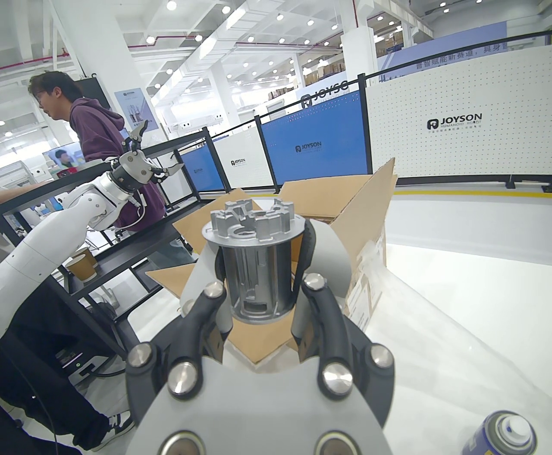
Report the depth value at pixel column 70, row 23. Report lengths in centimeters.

206.4 cm.

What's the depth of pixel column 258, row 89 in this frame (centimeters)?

560.3 cm.

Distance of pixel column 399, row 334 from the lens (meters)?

0.357 m.

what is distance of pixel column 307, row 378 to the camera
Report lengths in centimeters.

5.7 cm.

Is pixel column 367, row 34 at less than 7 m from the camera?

Yes.

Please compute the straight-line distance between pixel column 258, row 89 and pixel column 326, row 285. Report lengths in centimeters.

679.0 cm.

